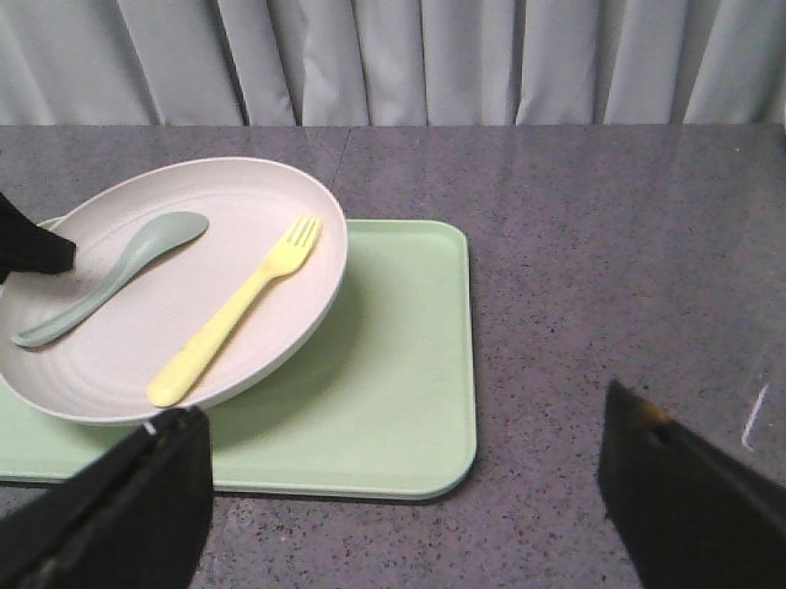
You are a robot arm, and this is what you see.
**Question:** How much reach is still needed along the approach axis to get level with the light-green tray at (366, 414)? No need to be exact.
**Answer:** Approx. 21 cm.

**Question:** From the wrist camera, does the grey-green spoon show up left or right of the gripper?
**Answer:** Confirmed: left.

**Question:** How far should the hand move laterally to line up with the light-green tray? No need to be exact.
**Answer:** 2 cm to the left.

**Question:** The cream plate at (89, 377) left of the gripper? Yes or no?
**Answer:** Yes

**Question:** How far away along the pointing direction is the cream plate from the gripper fingertips? No need to be exact.
**Answer:** 24 cm more.

